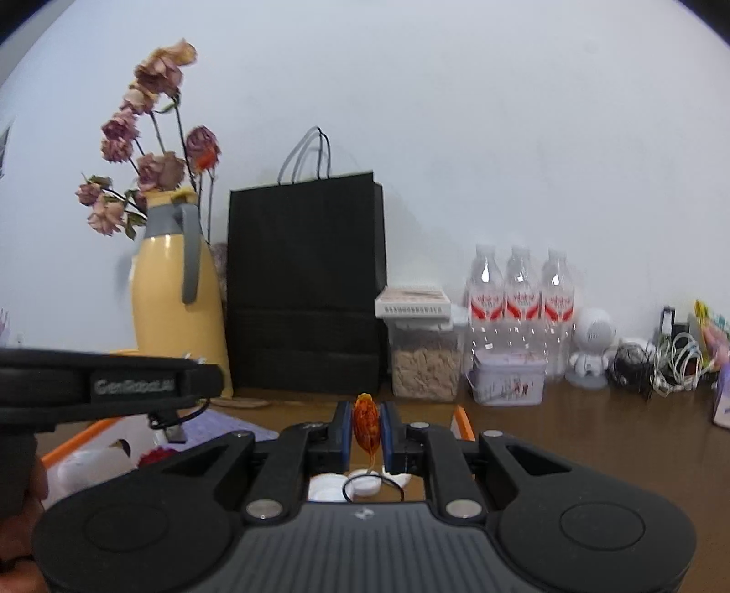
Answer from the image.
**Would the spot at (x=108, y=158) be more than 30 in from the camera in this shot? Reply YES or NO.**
NO

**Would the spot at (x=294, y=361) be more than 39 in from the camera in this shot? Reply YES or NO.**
NO

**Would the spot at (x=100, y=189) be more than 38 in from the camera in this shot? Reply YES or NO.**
NO

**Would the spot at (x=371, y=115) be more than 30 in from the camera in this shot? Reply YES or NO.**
NO

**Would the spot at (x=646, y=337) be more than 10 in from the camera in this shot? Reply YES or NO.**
YES

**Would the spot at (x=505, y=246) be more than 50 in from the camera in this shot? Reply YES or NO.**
NO

